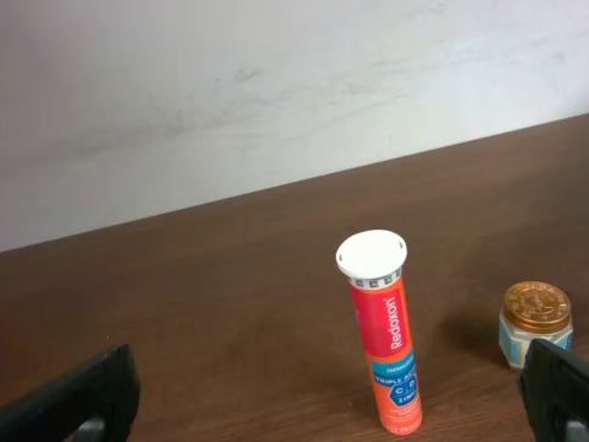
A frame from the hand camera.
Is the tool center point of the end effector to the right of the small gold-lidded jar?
no
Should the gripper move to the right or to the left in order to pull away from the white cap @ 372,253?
left
